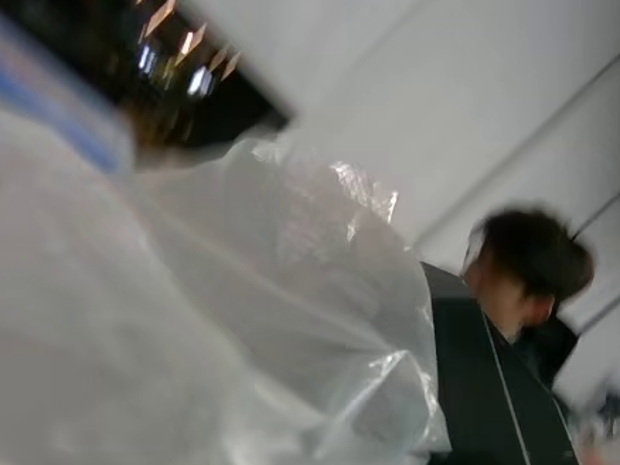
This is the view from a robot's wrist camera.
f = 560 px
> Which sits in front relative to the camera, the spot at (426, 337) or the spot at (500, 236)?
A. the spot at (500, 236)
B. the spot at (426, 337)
B
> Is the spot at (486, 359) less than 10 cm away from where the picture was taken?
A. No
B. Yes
B
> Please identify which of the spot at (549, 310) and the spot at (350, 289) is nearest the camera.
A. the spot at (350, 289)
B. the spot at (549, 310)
A
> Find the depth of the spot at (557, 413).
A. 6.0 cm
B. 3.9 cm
A
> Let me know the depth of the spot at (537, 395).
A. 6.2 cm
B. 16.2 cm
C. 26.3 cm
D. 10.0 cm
A
